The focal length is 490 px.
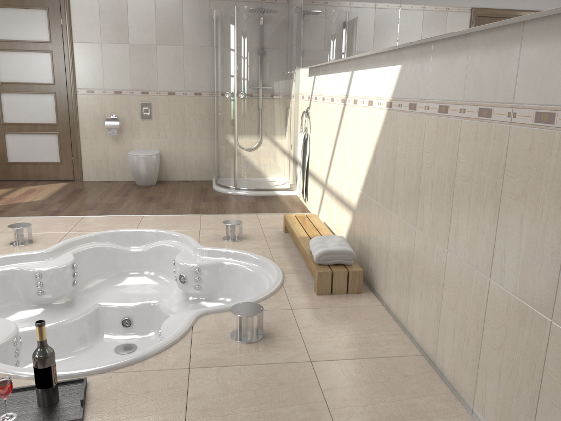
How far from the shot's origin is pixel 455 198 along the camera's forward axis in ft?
6.01

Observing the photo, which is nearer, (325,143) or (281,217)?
(325,143)

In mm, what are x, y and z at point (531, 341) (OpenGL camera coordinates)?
(726, -379, -1405)

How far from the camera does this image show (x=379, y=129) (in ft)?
8.68

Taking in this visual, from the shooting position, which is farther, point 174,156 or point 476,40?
point 174,156

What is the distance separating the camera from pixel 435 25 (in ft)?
5.89

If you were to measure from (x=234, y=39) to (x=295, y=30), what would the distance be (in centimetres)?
62

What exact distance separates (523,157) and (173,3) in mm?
4969

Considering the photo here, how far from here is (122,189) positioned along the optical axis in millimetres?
5339

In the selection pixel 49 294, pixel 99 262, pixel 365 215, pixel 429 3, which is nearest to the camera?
pixel 429 3

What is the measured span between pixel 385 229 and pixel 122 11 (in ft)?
14.2

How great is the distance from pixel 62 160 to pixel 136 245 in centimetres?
254

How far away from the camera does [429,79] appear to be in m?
2.04

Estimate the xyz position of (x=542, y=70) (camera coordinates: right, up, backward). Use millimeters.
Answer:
(725, 386, -1344)

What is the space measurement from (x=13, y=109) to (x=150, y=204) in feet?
7.34

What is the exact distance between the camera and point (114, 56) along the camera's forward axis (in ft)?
18.1

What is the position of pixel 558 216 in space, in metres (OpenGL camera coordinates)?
(0.74, -0.02, -1.29)

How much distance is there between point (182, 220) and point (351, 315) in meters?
2.12

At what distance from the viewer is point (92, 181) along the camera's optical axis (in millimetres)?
5800

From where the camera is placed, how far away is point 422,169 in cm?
212

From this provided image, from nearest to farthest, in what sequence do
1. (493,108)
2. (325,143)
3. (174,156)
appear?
(493,108) → (325,143) → (174,156)

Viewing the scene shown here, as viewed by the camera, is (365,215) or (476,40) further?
(365,215)

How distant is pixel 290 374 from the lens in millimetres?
1930
